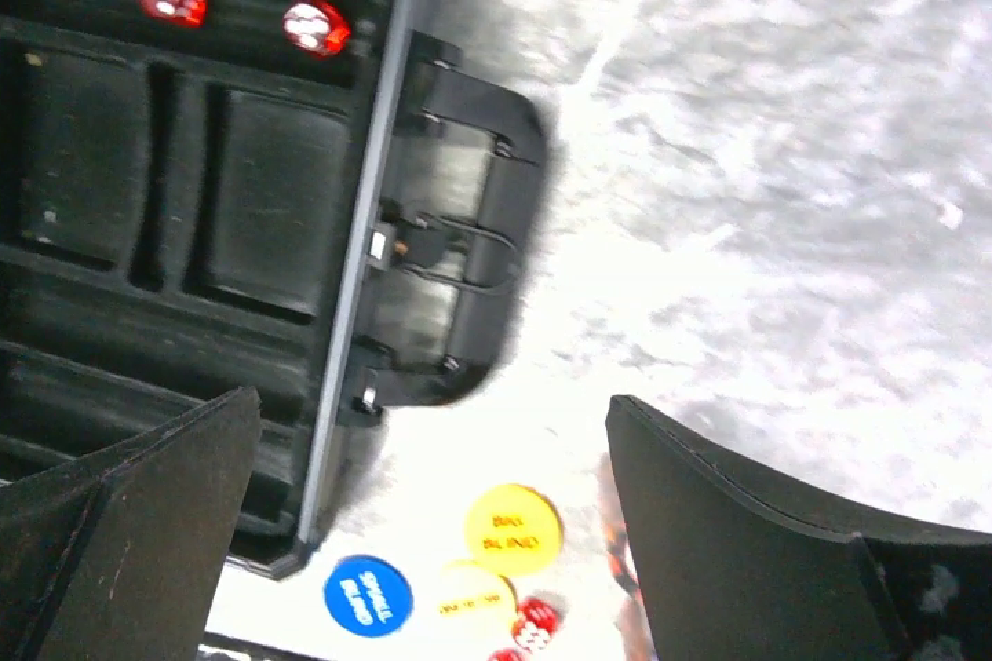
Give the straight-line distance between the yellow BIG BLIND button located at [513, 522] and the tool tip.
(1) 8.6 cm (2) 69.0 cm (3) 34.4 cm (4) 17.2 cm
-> (4)
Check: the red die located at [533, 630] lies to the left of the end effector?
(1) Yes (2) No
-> (2)
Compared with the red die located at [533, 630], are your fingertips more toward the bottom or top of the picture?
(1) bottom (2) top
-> (2)
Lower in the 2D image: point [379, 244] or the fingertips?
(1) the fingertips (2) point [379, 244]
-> (1)
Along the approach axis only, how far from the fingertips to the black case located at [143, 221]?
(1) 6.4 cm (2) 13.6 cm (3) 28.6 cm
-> (2)
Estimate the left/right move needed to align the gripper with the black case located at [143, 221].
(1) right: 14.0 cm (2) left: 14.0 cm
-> (2)
